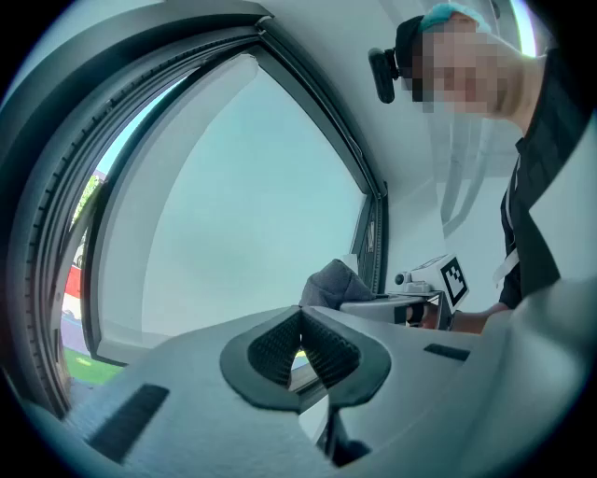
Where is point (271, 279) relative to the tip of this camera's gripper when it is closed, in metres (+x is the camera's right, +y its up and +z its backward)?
(-0.081, -0.066, -0.266)

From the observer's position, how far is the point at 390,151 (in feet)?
1.747

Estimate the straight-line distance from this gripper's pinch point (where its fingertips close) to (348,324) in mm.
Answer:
42

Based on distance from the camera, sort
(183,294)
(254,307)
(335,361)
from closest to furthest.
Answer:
(335,361)
(183,294)
(254,307)

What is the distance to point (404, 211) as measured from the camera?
0.606 meters

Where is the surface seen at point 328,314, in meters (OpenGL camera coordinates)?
(0.021, -0.054, -0.090)

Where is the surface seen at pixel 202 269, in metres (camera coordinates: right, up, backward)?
(-0.195, -0.067, -0.252)

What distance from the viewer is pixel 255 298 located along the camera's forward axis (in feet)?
1.127

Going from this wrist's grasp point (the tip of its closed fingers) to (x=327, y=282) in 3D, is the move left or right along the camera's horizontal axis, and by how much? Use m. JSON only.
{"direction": "right", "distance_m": 0.025}

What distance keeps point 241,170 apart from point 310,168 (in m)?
0.232

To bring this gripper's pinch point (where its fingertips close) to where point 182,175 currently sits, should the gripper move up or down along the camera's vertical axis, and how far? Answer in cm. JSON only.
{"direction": "up", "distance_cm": 16.7}

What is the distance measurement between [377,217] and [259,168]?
1.973ft

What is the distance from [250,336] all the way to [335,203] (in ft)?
1.783

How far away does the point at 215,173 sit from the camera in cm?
24.8

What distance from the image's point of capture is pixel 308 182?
0.430 m

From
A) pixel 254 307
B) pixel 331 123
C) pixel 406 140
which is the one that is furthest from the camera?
pixel 406 140

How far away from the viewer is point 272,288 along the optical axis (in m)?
0.380

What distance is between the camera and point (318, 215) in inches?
18.94

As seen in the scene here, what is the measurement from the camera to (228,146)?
25.2 centimetres

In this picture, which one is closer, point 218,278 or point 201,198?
point 201,198

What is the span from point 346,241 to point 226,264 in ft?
1.718

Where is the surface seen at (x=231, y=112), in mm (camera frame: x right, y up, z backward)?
(-149, 278, -237)

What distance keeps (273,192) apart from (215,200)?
14.4 centimetres

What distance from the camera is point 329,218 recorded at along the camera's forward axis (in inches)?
20.80

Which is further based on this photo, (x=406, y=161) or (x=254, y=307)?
(x=406, y=161)

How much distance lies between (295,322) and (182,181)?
0.951ft

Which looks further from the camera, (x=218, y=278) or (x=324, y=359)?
(x=218, y=278)
